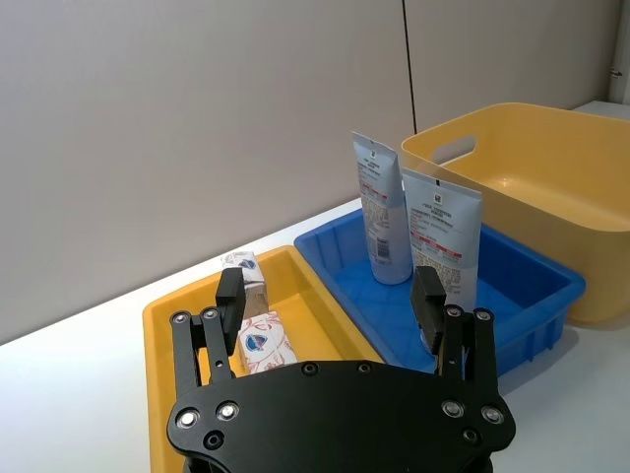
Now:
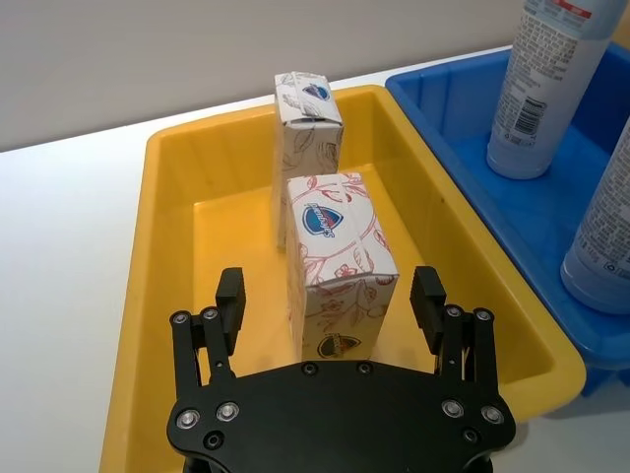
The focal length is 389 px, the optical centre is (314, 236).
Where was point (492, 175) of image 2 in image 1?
[378, 285]
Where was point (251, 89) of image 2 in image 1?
[207, 254]
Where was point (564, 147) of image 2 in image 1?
hidden
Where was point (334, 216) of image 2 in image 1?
[262, 338]
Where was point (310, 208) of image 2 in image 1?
[249, 337]
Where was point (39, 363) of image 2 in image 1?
out of view
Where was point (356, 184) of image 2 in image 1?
[274, 318]
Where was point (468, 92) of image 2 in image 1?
[349, 235]
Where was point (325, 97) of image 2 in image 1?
[252, 266]
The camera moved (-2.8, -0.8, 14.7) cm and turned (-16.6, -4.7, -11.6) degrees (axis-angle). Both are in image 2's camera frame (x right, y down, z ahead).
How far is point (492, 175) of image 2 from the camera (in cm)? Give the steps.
Same point in image 1: (378, 285)
Lens distortion: small
Without the rotation = (378, 285) rotated by (16.6, 4.7, 11.6) degrees = (411, 188)
Disparity in x = 411 - 492 = -81 px
Pixels from centre = 411 - 314 = 97 px
Depth = (focal length * move right - pixels from centre * move ahead) / disparity = (389 * (-2.8) - 97 * 14.7) / (-81) = (-1089.2 - 1425.9) / (-81) = -2515.1 / (-81) = 31.1 cm
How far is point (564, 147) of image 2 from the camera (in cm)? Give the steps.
Same point in image 1: hidden, so can't triangulate
Depth by eye ~ 32.7 cm
